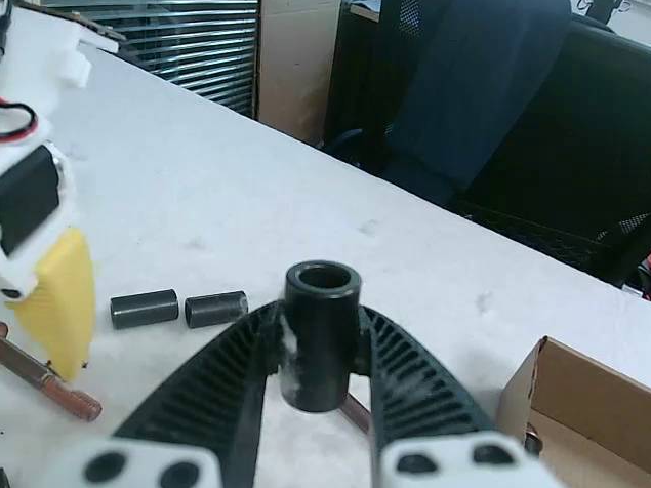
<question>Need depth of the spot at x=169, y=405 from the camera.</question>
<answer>3.5 inches</answer>
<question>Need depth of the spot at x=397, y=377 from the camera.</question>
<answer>3.9 inches</answer>
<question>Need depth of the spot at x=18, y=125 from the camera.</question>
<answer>5.4 inches</answer>
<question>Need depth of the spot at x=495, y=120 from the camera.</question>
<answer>17.1 inches</answer>
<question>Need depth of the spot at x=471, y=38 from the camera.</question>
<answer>16.3 inches</answer>
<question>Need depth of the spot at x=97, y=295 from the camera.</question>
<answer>10.5 inches</answer>
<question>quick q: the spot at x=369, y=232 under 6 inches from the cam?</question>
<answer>Nope</answer>
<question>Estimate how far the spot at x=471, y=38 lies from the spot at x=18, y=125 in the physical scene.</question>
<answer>15.1 inches</answer>
